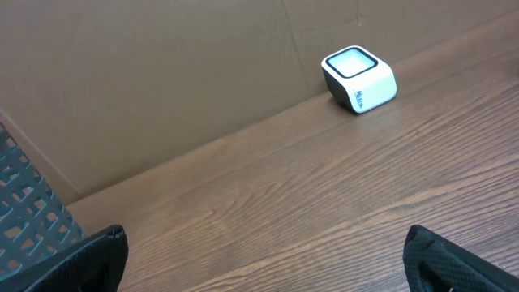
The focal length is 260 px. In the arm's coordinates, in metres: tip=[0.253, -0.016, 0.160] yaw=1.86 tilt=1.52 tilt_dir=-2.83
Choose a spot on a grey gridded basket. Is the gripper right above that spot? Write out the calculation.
Grey gridded basket: at (40, 230)
Going straight down, the gripper lands: below the picture
Offset right in the picture ~ -0.293 m
Offset up in the picture ~ 0.147 m
Picture right, in the arm's axes = (cos(yaw), sin(yaw)) = (cos(1.86), sin(1.86)) = (-0.285, 0.958)
Picture up, in the arm's axes = (-sin(yaw), cos(yaw)) = (-0.958, -0.285)
Move = offset right * picture right + offset up * picture up = -0.293 * (-0.285, 0.958) + 0.147 * (-0.958, -0.285) = (-0.057, -0.323) m
Target = tip + move = (0.253, -0.016) + (-0.057, -0.323) = (0.196, -0.339) m
Length of the move = sqrt((-0.057)**2 + (-0.323)**2) = 0.328 m
Lined up (within 0.02 m)? 0.328 >= 0.02, so no
